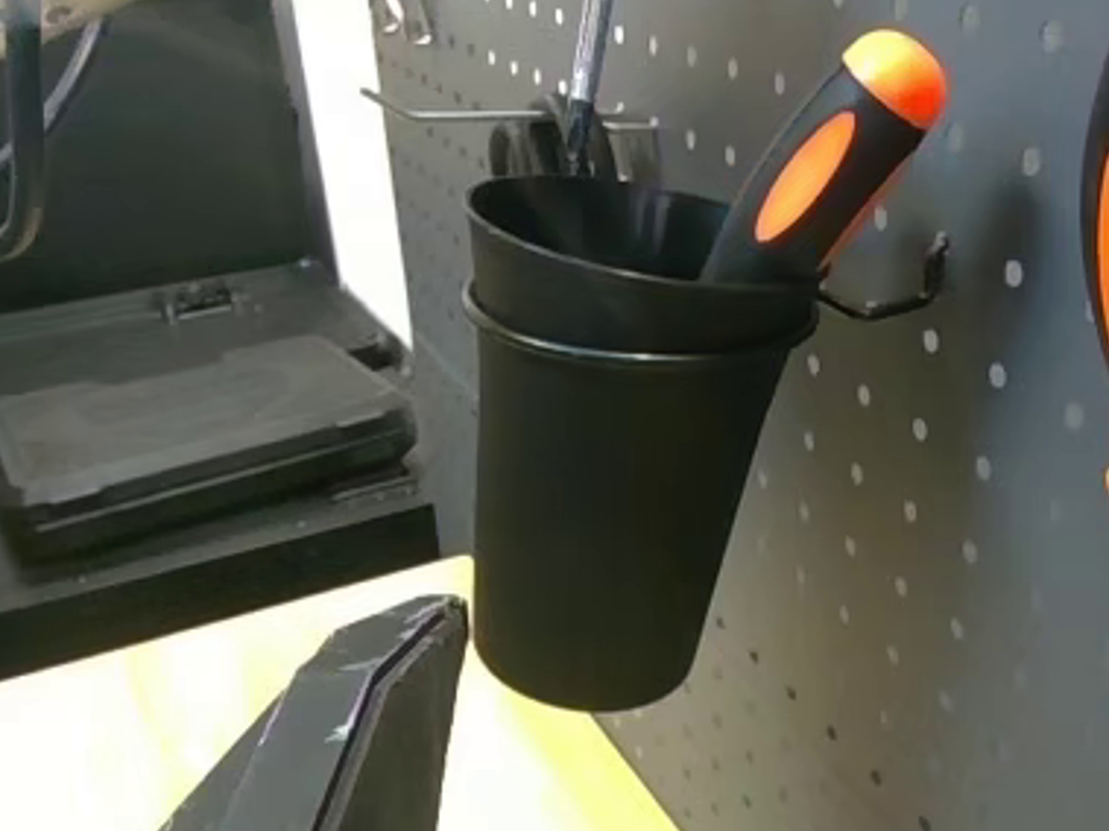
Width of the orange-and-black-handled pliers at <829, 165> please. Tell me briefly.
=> A grasp on the orange-and-black-handled pliers at <829, 165> requires a jaw opening of about 23 millimetres.
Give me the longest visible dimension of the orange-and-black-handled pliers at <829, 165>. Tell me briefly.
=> The real-world length of the orange-and-black-handled pliers at <829, 165> comes to approximately 57 millimetres.
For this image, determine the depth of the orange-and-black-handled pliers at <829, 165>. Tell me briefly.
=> In camera coordinates, the orange-and-black-handled pliers at <829, 165> has a depth of 233 millimetres.
